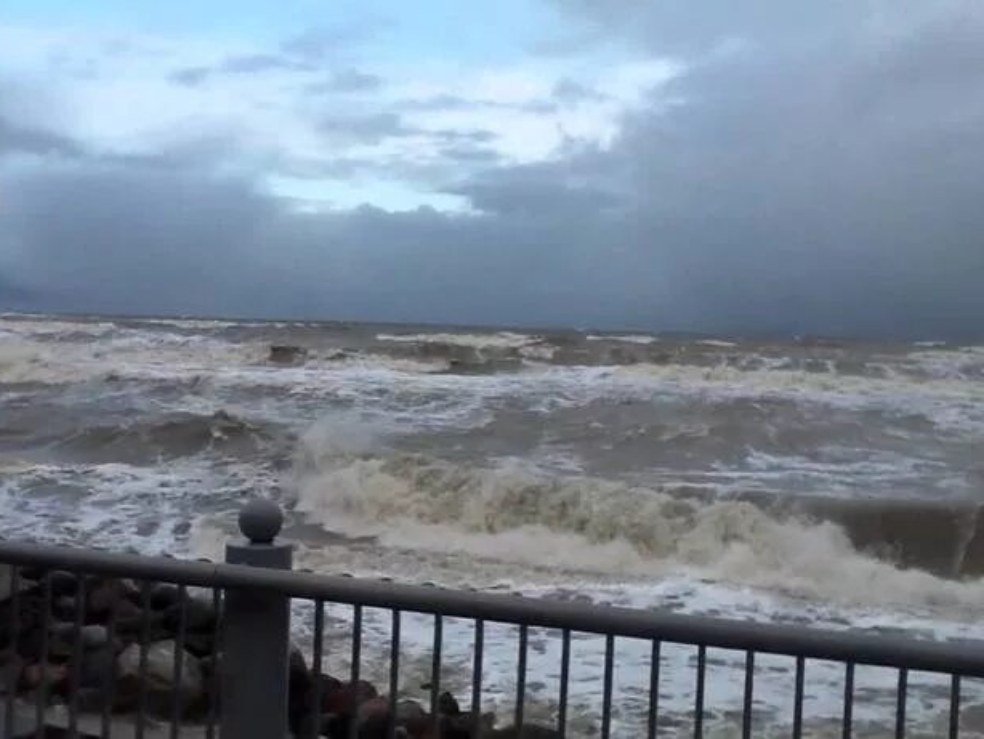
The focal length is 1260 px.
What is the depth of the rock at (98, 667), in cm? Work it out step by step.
Opposite edges: (100, 646), (100, 689)
Physical span ~ 20.8 cm
Span in pixels = 689 - 646 = 43 px
Depth = focal length * physical span / span in pixels = 1260 * 20.8 / 43 = 609.5 cm
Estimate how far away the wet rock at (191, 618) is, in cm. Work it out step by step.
Opposite edges: (164, 617), (218, 617)
Physical span ~ 26.6 cm
Span in pixels = 218 - 164 = 54 px
Depth = focal length * physical span / span in pixels = 1260 * 26.6 / 54 = 620.7 cm
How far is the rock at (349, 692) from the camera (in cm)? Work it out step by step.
Opposite edges: (321, 694), (378, 694)
Physical span ~ 31.2 cm
Span in pixels = 378 - 321 = 57 px
Depth = focal length * physical span / span in pixels = 1260 * 31.2 / 57 = 689.7 cm
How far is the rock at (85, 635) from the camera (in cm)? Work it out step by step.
Opposite edges: (50, 639), (109, 635)
Physical span ~ 30.0 cm
Span in pixels = sqrt((109 - 50)**2 + (639 - 635)**2) = 59 px
Depth = focal length * physical span / span in pixels = 1260 * 30.0 / 59 = 640.7 cm
